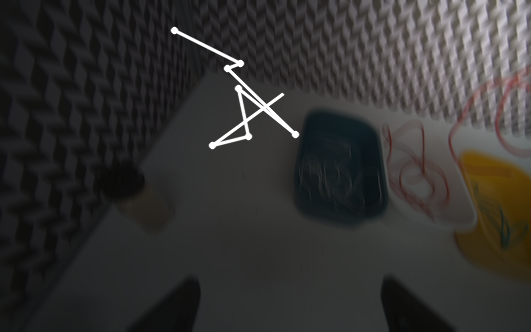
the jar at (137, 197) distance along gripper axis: 15.6cm.
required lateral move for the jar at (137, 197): Left.
